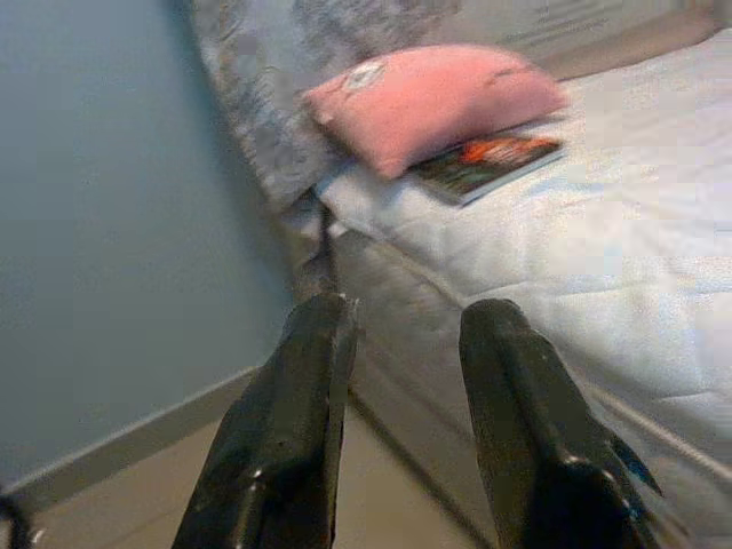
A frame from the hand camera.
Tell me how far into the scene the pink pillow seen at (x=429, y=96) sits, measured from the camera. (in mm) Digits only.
684
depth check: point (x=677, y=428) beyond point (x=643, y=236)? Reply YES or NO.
NO
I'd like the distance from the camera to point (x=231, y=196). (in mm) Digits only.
963
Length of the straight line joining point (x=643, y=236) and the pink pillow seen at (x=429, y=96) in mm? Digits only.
372
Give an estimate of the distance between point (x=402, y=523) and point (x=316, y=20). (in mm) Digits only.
915
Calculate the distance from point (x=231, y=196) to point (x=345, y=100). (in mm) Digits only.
383
